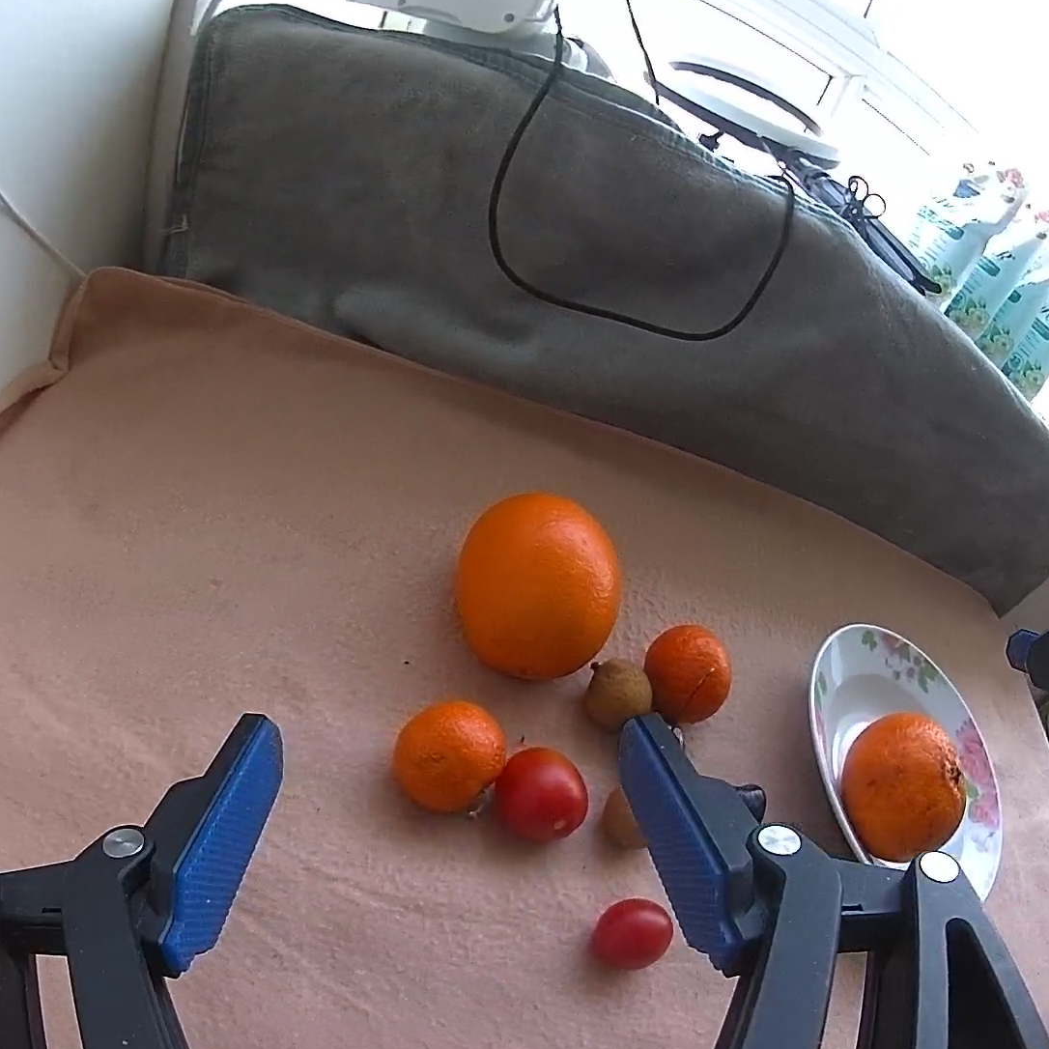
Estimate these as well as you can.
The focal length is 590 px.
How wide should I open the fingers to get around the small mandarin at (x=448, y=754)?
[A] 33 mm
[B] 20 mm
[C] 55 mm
A
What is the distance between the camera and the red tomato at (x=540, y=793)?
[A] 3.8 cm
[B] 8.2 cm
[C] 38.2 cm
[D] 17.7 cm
D
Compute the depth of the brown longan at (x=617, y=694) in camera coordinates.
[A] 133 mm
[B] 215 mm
B
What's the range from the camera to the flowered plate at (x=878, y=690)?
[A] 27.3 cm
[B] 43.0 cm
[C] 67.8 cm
A
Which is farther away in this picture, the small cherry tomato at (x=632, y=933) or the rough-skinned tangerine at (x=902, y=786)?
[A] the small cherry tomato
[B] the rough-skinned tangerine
B
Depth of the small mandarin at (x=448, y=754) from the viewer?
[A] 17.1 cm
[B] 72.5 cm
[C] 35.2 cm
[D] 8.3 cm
A
